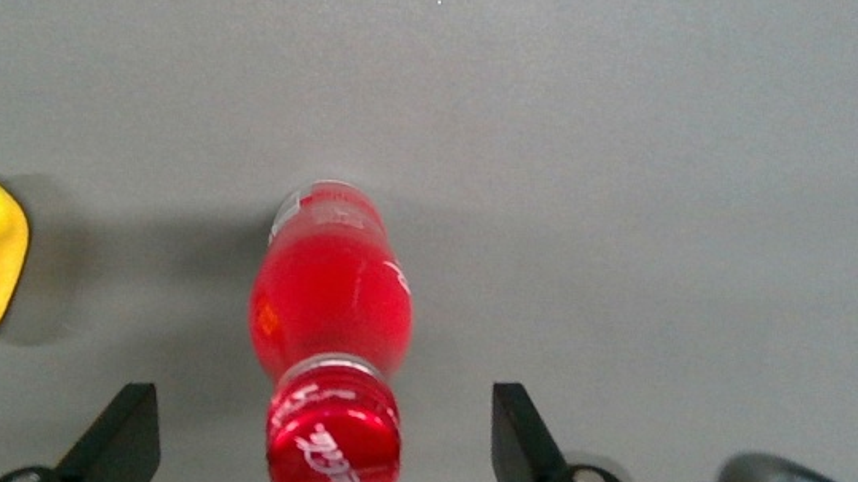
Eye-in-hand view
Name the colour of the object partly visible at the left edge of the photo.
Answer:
Bright yellow
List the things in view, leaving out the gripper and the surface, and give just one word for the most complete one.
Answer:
Bottle
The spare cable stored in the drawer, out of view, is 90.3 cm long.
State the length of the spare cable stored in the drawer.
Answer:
The spare cable is 90.3 cm long.
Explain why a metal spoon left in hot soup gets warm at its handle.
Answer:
Metal conducts heat well, so heat travels from the soup along the spoon to the handle.
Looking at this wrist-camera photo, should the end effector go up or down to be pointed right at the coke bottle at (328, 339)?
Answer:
Up
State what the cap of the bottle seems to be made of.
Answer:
Shiny metal
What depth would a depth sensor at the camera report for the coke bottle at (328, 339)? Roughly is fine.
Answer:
6in
